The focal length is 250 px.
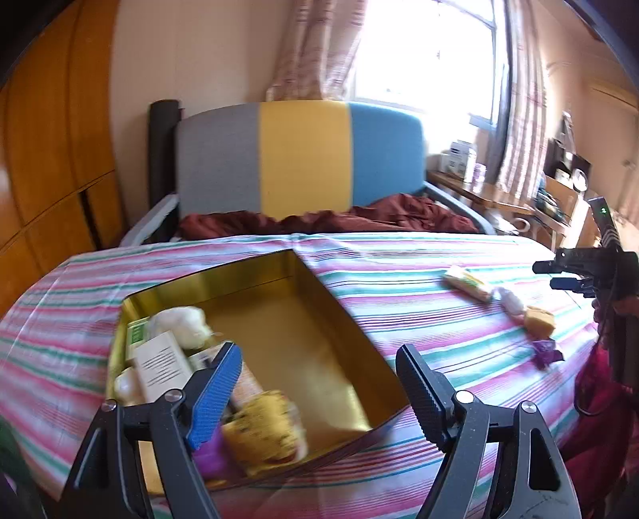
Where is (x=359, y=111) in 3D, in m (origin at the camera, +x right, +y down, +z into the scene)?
(0.177, -0.715, 0.863)

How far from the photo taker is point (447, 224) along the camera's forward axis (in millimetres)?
732

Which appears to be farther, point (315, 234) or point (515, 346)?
point (315, 234)

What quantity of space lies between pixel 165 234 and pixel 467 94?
193.3 cm

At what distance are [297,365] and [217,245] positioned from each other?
1.068ft

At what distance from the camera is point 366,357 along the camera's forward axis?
0.24 meters

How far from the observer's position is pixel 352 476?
0.16m

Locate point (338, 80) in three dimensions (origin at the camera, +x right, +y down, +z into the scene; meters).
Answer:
(0.095, -0.913, 0.855)

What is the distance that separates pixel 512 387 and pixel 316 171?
0.95 metres

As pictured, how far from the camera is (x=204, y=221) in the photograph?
56.8cm

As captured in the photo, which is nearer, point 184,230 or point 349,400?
point 349,400

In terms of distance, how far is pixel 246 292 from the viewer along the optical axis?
14.18 inches

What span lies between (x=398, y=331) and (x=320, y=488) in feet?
0.70

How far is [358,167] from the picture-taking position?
0.94 metres

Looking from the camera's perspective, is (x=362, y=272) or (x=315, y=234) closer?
(x=362, y=272)

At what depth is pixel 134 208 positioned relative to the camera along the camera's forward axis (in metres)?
1.09

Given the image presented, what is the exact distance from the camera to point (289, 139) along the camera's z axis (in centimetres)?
86.4
